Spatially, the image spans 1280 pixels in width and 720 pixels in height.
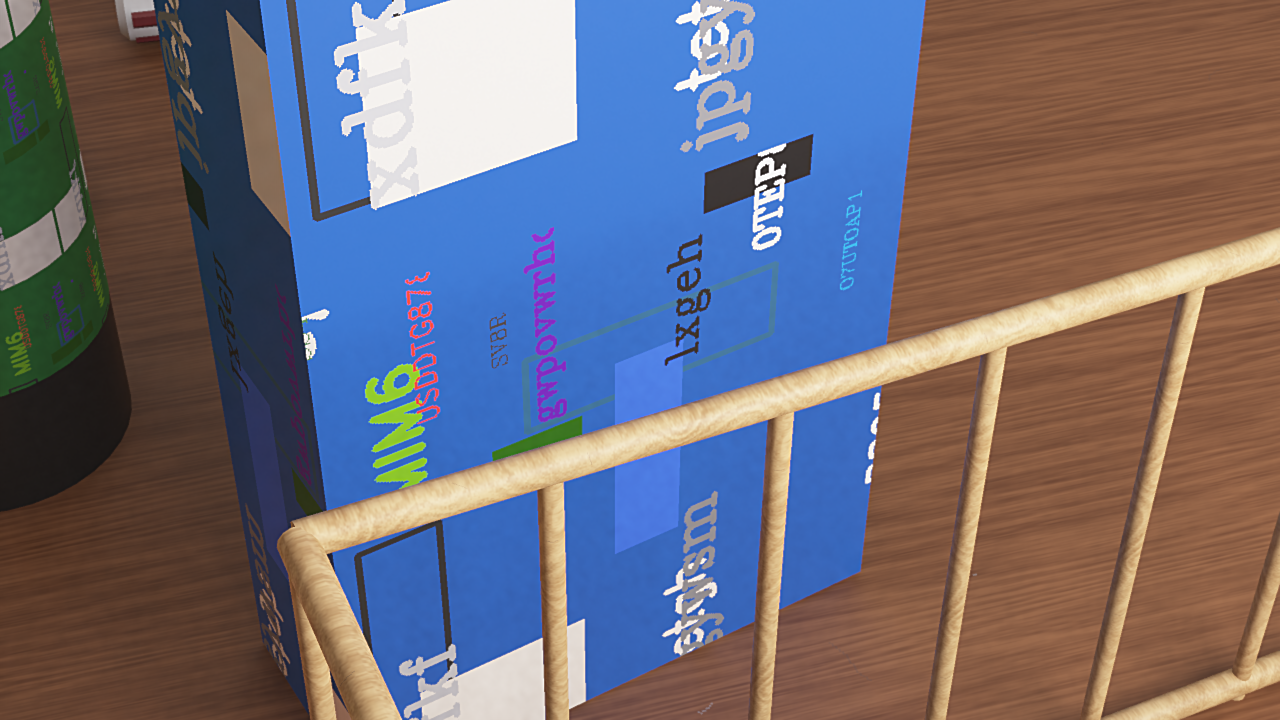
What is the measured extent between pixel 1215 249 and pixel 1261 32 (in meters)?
0.384

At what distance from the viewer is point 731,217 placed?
1.411 ft

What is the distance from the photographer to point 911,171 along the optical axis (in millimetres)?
678

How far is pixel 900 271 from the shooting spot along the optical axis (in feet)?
2.090

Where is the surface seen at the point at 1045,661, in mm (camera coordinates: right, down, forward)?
(104, 77, 515)

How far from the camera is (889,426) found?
582 mm

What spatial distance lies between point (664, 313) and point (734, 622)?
4.53 inches

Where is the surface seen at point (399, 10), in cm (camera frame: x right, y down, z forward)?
(-4.2, -6.1, 35.3)

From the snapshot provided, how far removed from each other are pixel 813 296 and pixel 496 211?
0.097 meters

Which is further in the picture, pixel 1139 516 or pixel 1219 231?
pixel 1219 231

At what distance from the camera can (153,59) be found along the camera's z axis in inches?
28.66

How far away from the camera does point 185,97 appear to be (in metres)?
0.399

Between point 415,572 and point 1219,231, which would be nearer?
point 415,572

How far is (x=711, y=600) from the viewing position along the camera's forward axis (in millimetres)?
508

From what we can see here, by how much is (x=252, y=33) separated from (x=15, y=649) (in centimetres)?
23.3

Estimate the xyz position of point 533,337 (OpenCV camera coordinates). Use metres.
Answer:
(-0.022, -0.005, 0.418)

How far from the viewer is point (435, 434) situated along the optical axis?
41.9cm

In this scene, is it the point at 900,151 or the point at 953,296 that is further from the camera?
the point at 953,296

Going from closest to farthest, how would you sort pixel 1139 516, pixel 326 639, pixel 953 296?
pixel 326 639 < pixel 1139 516 < pixel 953 296

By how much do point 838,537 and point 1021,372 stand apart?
0.356ft

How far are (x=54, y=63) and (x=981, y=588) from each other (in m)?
0.274

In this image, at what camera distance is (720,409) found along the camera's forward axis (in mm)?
360

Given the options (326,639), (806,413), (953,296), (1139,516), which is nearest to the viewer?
(326,639)
